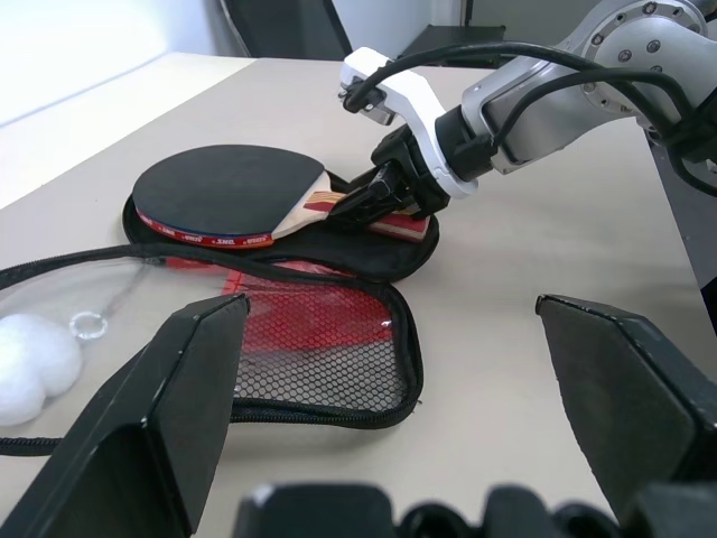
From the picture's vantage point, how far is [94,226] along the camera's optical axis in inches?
15.50

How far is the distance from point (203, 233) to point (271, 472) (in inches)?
7.42

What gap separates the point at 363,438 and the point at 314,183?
235 mm

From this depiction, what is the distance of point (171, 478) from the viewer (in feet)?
0.21

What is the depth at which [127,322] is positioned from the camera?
29.9cm

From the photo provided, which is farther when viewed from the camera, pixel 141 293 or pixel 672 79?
pixel 141 293

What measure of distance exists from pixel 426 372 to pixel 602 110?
17.9 centimetres

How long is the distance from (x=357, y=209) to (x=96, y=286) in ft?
0.68

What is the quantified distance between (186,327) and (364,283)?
0.780 feet

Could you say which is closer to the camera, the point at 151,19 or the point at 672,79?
the point at 672,79

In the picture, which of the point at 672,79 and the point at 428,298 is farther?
the point at 428,298

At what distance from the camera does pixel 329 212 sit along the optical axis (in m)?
0.35

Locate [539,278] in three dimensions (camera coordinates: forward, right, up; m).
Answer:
(0.309, 0.126, -0.005)

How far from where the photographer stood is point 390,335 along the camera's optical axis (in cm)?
27.9

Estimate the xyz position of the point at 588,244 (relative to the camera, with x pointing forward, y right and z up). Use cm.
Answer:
(33.3, 17.4, 2.0)

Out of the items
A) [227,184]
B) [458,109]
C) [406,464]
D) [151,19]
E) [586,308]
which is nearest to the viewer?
[586,308]

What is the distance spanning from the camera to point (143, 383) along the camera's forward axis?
0.06 metres

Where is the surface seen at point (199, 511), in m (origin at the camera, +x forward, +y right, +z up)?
(0.070, -0.026, -0.039)

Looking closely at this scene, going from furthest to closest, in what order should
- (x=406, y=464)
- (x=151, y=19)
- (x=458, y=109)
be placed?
(x=151, y=19) > (x=458, y=109) > (x=406, y=464)

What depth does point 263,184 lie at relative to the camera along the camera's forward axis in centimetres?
39.0

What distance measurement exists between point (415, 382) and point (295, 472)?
0.08 meters

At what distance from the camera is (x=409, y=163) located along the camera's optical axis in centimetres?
29.9

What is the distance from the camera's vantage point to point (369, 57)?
0.973ft
